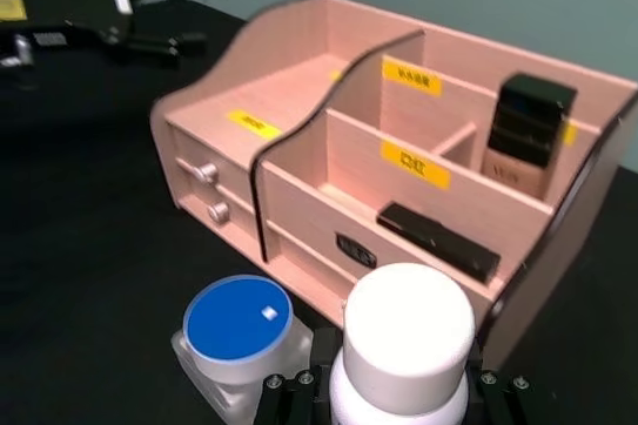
the white cap @ (408, 314) camera depth (cm): 12.1
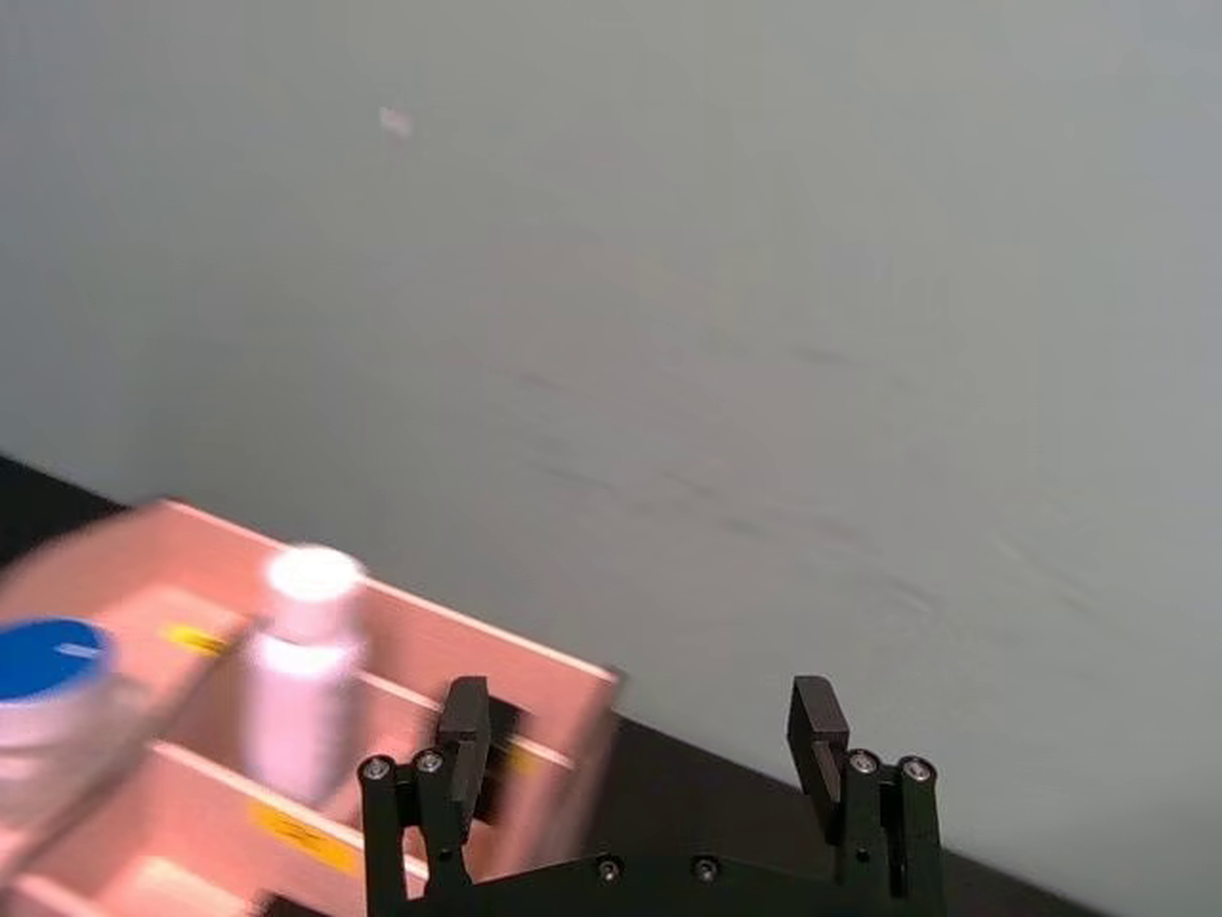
the blue lid @ (48, 654) camera depth (cm): 28.4
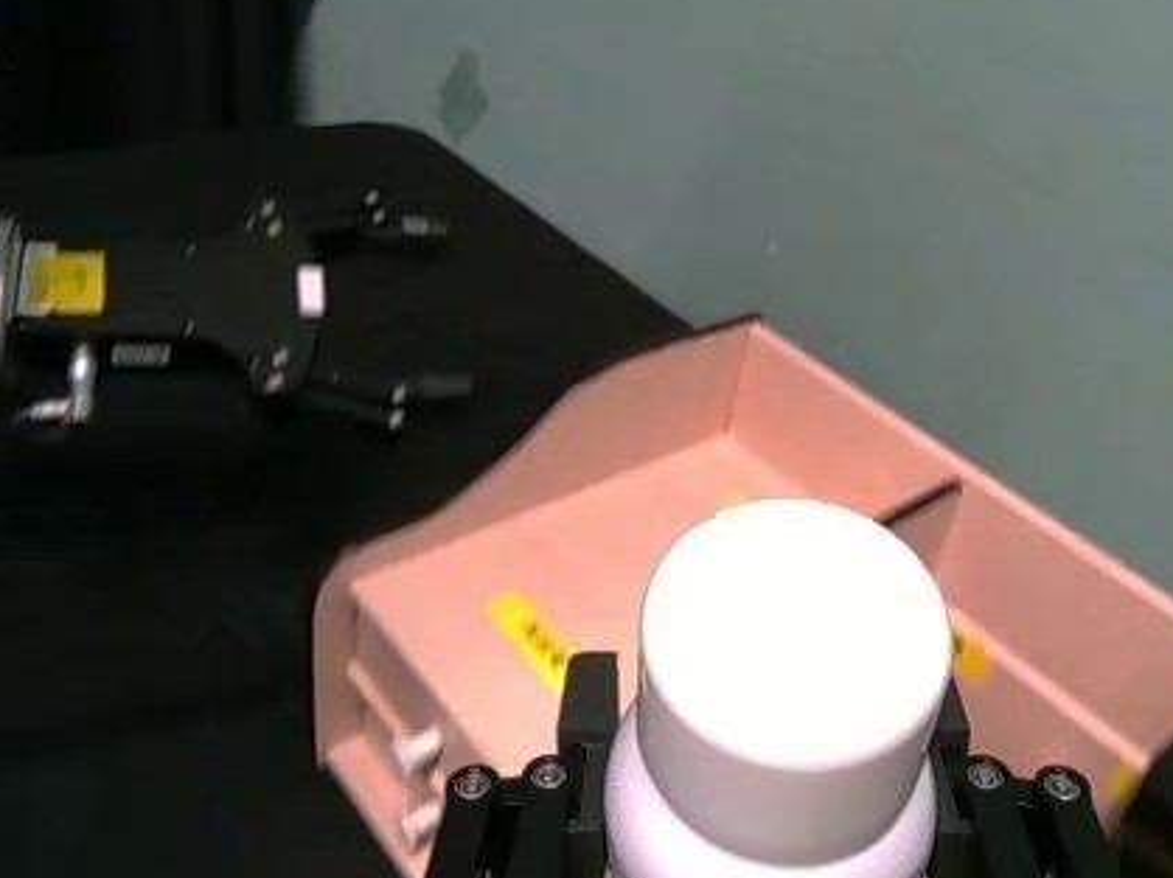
the white cap @ (745, 677) camera depth (cm): 11.6
